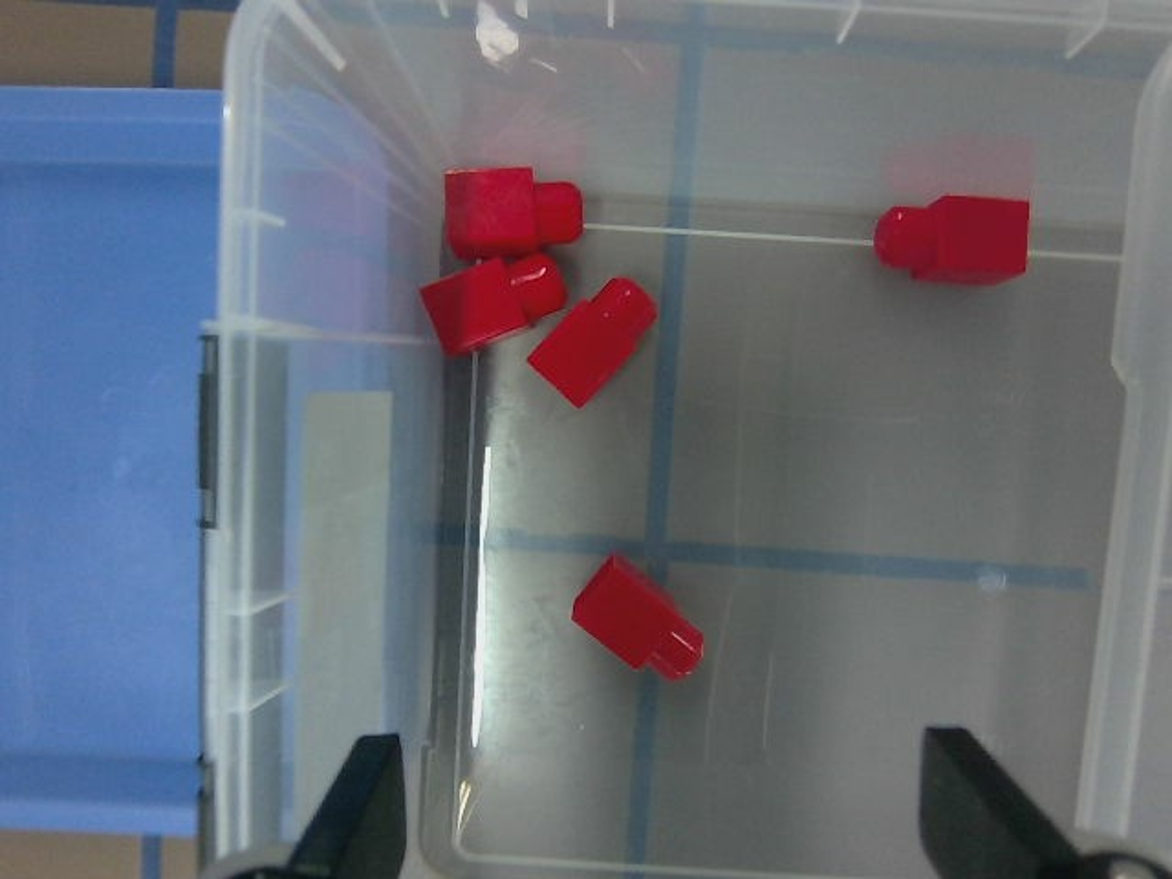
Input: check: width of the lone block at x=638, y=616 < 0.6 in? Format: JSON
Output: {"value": false}
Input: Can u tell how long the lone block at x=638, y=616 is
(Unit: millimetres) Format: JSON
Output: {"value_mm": 60}
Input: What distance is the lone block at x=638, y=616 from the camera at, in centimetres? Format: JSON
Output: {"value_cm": 37.0}
